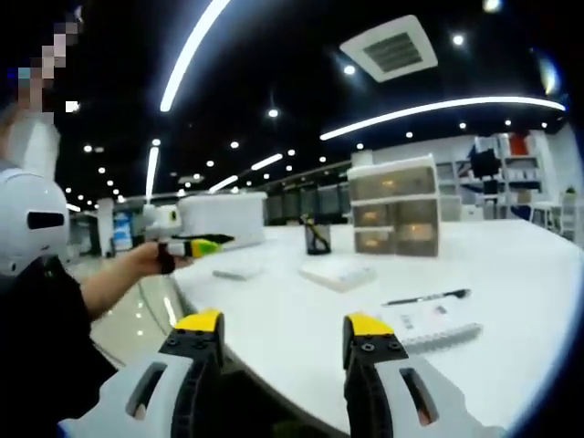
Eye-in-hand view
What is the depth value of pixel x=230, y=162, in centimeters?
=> 528.5 centimeters
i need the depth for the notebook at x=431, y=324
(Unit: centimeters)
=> 13.8 centimeters
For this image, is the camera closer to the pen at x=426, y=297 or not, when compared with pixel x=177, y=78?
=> Yes
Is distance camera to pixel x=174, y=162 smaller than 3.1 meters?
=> No
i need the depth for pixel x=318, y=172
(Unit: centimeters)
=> 558.4 centimeters
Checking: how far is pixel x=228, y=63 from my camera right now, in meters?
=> 1.766 meters
